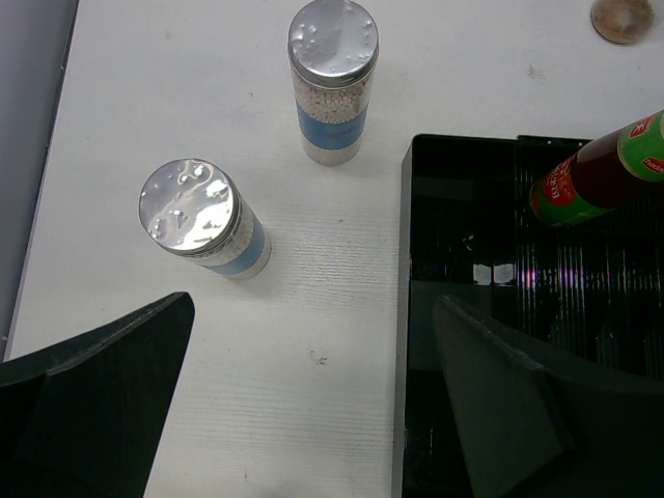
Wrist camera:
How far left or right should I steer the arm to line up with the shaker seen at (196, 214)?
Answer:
Around 7.1 centimeters left.
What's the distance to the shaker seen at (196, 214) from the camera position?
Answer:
Somewhere near 23.3 centimeters.
